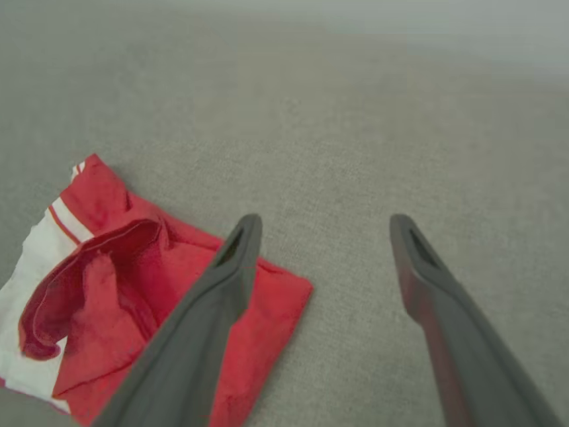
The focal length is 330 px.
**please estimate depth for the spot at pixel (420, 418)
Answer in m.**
Around 0.200 meters.

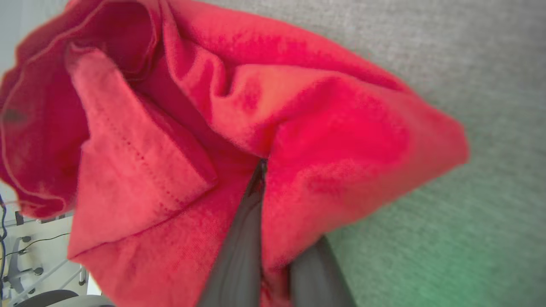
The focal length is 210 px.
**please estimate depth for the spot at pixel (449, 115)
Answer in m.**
Around 0.054 meters.

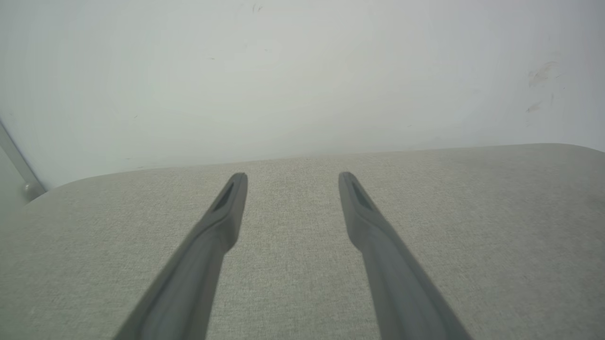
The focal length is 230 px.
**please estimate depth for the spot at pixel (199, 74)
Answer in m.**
Around 0.522 meters.

